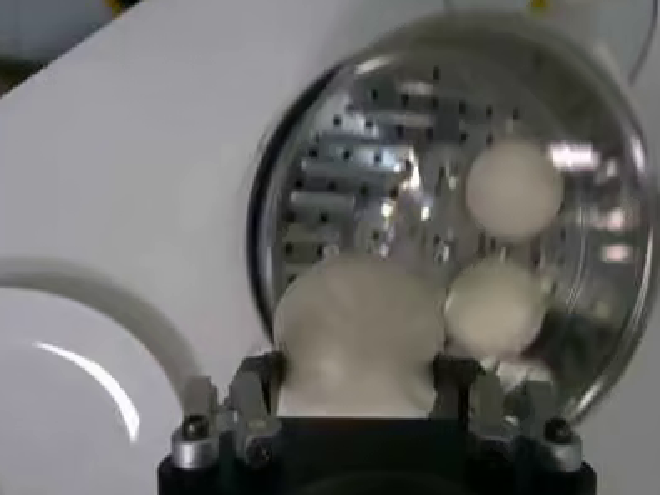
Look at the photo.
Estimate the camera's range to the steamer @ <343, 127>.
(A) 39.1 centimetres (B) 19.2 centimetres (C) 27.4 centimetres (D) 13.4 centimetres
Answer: (A)
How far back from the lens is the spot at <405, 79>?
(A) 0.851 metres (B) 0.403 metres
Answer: (B)
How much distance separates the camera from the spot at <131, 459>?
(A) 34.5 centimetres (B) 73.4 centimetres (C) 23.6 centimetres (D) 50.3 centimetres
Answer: (D)
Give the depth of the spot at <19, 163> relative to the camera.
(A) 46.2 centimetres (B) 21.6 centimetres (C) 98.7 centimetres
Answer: (A)
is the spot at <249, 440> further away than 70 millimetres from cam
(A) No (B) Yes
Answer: (B)
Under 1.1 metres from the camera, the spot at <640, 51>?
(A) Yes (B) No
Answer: (A)
